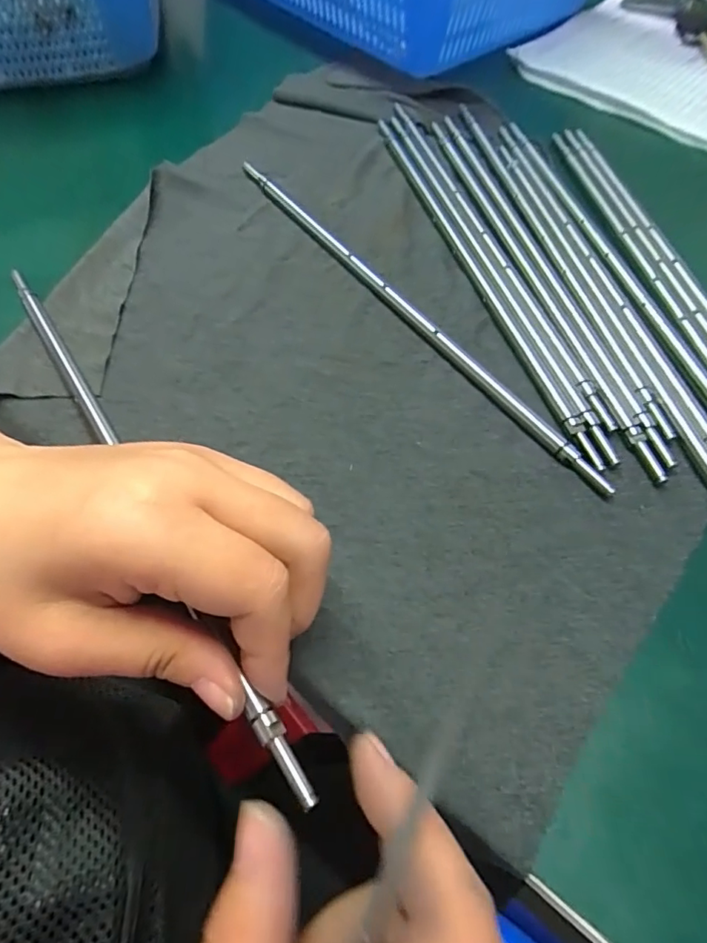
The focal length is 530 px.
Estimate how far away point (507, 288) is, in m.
0.29
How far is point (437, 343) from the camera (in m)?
0.27
